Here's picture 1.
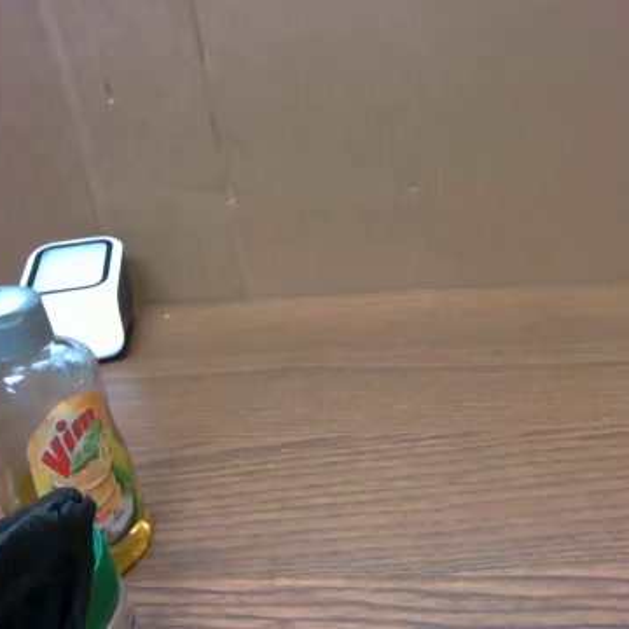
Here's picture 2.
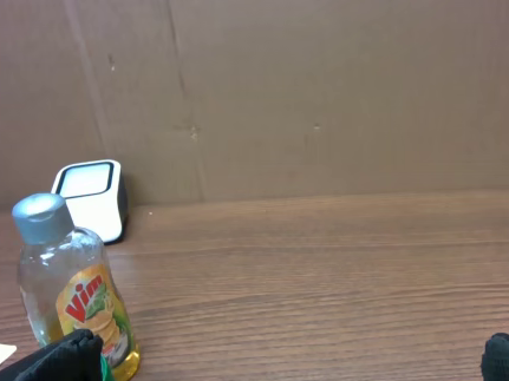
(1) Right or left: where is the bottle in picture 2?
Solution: Left
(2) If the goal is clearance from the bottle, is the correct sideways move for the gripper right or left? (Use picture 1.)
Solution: Right
